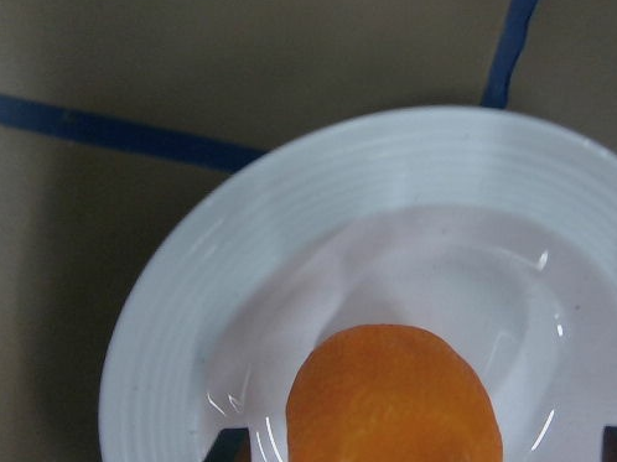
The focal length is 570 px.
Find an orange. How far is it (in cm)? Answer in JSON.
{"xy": [395, 441], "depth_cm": 16.3}
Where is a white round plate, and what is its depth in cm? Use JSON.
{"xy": [490, 228], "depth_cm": 19.6}
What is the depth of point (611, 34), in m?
0.203
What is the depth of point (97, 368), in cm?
21.6
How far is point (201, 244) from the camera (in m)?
0.174
